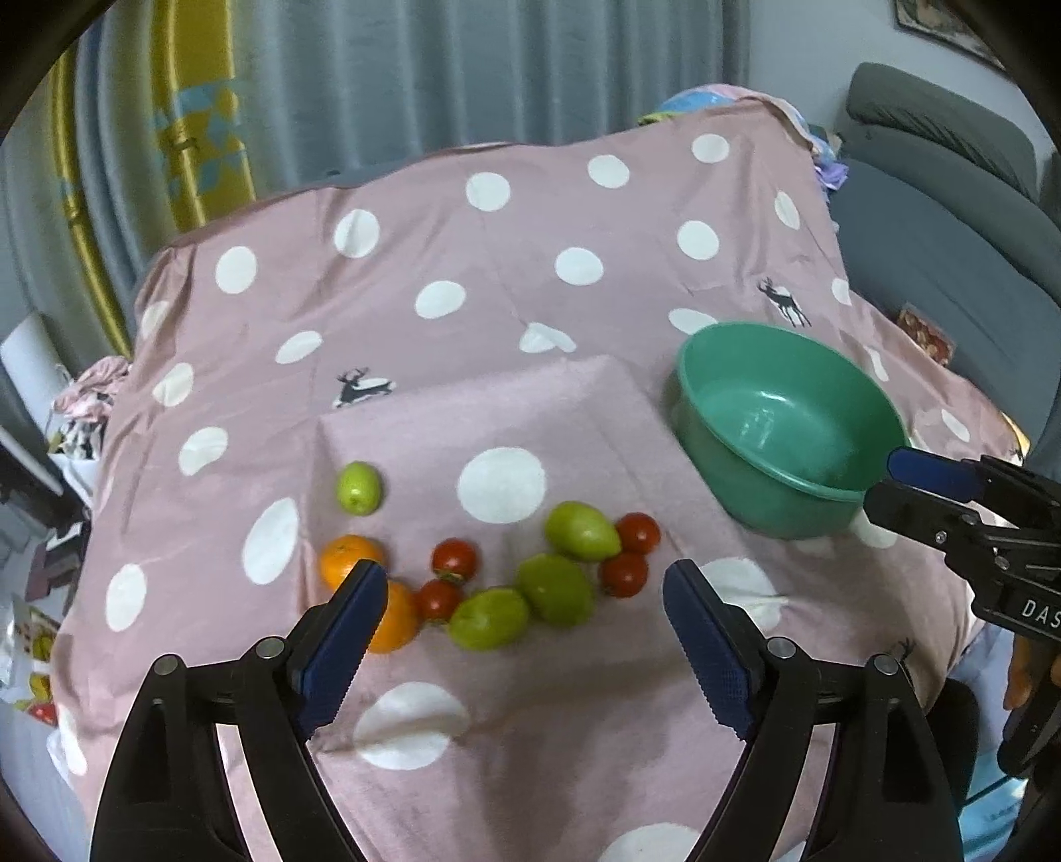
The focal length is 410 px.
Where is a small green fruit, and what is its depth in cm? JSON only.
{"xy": [580, 531], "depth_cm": 24.6}
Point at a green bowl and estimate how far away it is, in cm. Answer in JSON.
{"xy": [786, 429], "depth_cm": 33.2}
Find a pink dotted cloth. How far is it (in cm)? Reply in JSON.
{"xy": [495, 312], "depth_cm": 48.4}
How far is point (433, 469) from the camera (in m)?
0.33
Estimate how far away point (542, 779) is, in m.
0.15
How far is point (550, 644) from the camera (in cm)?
22.5
